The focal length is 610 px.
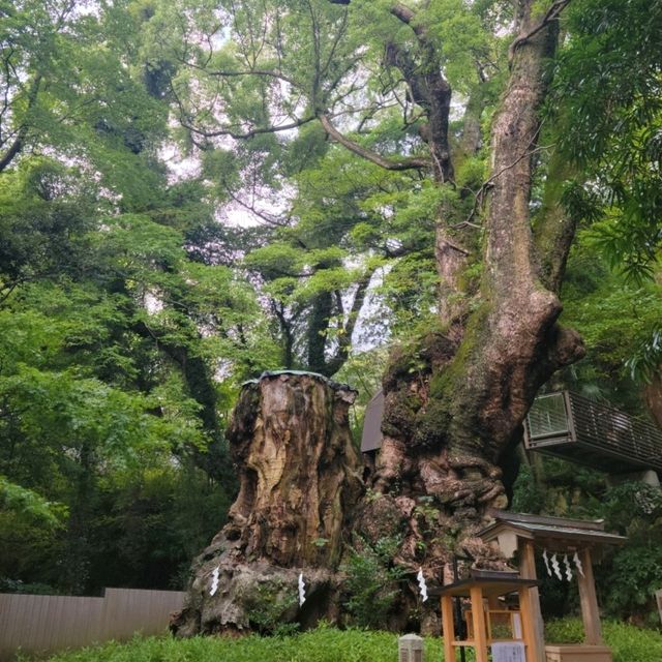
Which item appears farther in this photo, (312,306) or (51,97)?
(312,306)

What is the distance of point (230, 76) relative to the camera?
16.5 meters

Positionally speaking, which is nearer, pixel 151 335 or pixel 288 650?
pixel 288 650

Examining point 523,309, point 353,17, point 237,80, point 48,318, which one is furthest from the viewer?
point 237,80

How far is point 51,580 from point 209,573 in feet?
27.3

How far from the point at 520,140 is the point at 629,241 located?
20.1 ft

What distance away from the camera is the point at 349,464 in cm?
1020

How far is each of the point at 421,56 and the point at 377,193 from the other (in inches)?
128

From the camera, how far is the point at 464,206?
1301 cm

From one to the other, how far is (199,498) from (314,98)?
35.2 feet

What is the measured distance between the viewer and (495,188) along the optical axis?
10648 millimetres

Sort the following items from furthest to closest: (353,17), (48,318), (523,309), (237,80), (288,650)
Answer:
(237,80) > (353,17) > (48,318) > (523,309) > (288,650)

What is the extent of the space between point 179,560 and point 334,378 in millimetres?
6441

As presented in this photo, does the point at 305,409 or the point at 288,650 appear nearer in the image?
the point at 288,650

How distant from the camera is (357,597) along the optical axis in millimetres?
8461

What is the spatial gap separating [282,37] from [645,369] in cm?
1343

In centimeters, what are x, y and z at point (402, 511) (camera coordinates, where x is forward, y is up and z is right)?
(929, -276, 110)

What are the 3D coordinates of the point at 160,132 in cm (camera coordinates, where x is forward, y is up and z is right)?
(1820, 594, -510)

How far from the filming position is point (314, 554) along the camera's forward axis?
8.93 m

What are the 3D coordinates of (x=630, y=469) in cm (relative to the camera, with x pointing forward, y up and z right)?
(1400, -318, 691)

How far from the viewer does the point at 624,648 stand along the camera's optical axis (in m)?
8.14

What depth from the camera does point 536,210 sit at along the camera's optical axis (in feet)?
44.7

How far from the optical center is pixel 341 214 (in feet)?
52.8
